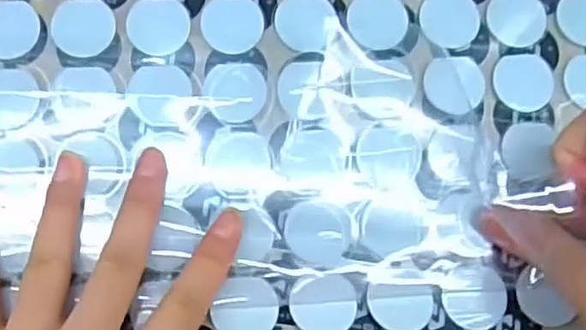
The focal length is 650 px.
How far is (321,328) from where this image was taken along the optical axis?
0.243 meters

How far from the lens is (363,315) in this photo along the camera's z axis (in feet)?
0.814

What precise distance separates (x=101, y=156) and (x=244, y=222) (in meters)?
0.060

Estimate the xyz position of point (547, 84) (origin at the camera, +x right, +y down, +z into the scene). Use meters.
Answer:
(0.102, -0.033, 0.273)

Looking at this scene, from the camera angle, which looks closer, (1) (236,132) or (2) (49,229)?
(2) (49,229)

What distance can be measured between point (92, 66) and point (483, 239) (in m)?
0.166

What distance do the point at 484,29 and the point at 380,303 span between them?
0.387ft

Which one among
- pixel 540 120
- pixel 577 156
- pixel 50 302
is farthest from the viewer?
pixel 540 120

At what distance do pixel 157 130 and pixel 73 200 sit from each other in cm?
4.1

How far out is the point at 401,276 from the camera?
0.252 m

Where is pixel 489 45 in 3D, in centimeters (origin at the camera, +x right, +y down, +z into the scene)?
(7.9, -4.8, 27.1)

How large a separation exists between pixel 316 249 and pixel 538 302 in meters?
0.086

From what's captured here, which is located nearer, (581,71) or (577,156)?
(577,156)

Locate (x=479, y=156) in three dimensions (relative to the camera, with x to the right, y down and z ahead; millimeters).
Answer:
(73, -3, 264)

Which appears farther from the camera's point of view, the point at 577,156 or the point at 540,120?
the point at 540,120

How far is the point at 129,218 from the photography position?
0.230m

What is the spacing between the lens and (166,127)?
0.250 m

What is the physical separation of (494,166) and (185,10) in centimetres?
13.6

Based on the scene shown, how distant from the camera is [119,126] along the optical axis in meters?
0.247

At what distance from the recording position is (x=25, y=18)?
246 millimetres

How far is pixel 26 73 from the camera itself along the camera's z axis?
0.803 ft

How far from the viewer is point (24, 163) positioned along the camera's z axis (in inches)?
9.40

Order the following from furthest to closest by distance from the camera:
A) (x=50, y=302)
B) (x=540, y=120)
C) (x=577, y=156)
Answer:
(x=540, y=120) → (x=577, y=156) → (x=50, y=302)
